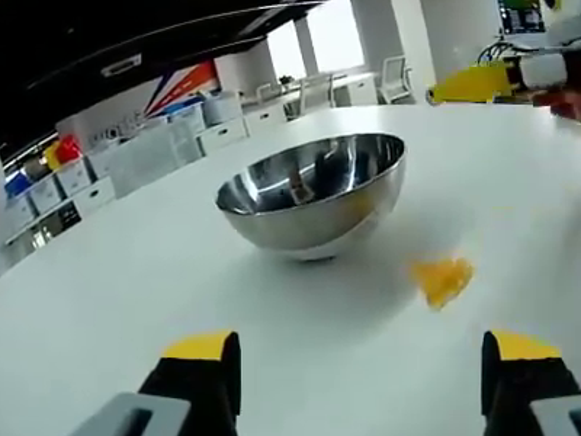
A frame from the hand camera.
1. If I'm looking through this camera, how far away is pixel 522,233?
23.3 cm.
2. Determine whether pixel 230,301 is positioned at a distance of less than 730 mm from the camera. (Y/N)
Y.
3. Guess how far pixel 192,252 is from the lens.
45.1 cm.
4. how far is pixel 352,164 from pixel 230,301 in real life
21.7 cm.
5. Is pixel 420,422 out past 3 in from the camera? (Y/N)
Y.
